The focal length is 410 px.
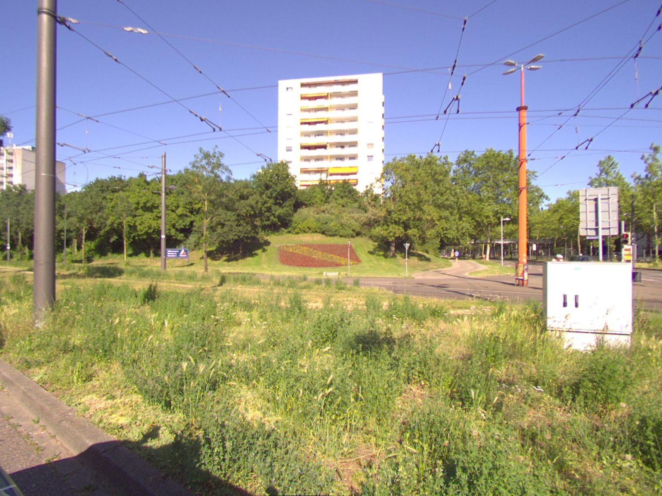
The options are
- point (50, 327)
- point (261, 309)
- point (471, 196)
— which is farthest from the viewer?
point (471, 196)

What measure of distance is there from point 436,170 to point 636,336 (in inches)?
2744

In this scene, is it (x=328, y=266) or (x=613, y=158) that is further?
(x=613, y=158)

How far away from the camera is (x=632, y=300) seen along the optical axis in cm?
659

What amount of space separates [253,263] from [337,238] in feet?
41.9

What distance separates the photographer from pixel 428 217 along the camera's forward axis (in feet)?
151

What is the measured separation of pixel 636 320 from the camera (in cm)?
657

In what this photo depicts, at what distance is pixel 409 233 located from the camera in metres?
45.3

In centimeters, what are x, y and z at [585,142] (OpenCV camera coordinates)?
(878, -357, 1495)

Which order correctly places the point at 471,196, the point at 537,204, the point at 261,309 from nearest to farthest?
the point at 261,309 → the point at 537,204 → the point at 471,196

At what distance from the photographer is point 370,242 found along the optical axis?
2102 inches

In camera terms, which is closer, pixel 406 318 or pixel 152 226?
pixel 406 318

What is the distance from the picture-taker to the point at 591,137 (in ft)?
47.2

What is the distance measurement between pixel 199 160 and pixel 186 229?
3122cm

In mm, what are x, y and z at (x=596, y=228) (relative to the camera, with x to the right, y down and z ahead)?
(18661, -1360, 30603)

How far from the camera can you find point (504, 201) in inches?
2779

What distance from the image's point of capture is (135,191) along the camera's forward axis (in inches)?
2078

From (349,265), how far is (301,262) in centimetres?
516

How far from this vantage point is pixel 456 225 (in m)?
73.6

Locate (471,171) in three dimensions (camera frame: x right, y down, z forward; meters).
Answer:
(25.17, -13.45, 76.26)

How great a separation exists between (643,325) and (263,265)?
130 ft

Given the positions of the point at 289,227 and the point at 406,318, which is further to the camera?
the point at 289,227

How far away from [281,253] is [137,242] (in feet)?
95.4
